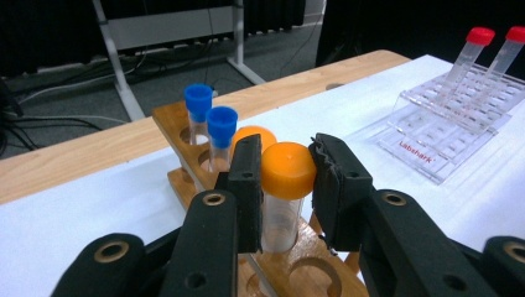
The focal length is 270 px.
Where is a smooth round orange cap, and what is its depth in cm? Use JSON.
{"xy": [289, 170], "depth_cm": 8.6}
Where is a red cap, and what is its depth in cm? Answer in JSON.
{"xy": [479, 36], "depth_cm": 27.0}
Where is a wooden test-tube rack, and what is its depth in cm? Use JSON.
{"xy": [303, 271], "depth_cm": 12.2}
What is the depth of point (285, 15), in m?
2.373
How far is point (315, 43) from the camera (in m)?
2.292
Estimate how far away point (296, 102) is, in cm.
39.1
